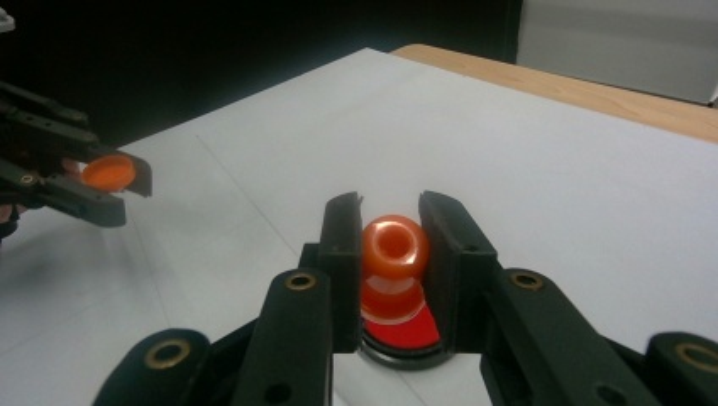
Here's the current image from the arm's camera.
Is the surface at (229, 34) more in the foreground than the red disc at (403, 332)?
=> No
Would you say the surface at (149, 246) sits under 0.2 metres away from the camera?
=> No
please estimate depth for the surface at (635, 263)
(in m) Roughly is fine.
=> 0.21 metres or so.
